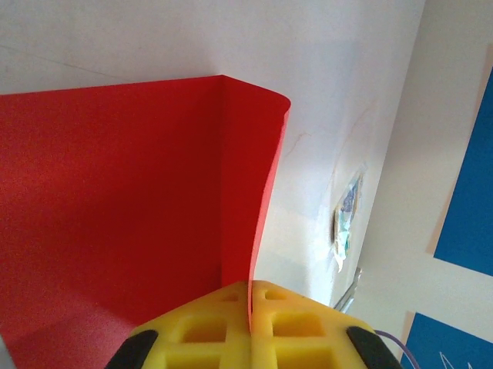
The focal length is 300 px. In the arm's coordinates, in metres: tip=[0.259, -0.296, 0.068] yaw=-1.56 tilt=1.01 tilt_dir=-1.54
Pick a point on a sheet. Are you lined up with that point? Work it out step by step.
Sheet: pixel (116, 193)
Where the gripper would land if it went straight down: (144, 247)
Gap right in the picture ≈ -0.007 m
Gap up in the picture ≈ 0.026 m
Picture right, in the arm's axes = (cos(yaw), sin(yaw)) = (cos(-1.56), sin(-1.56)) = (0.011, -1.000)
Picture up, in the arm's axes = (-sin(yaw), cos(yaw)) = (1.000, 0.011)
Move = gap right * picture right + gap up * picture up = -0.007 * (0.011, -1.000) + 0.026 * (1.000, 0.011) = (0.026, 0.007) m
New position = tip + move = (0.259, -0.296) + (0.026, 0.007) = (0.285, -0.289) m
Length of the move = sqrt(0.026^2 + 0.007^2) = 0.027 m
Lined up (within 0.02 m)? 0.027 >= 0.02, so no
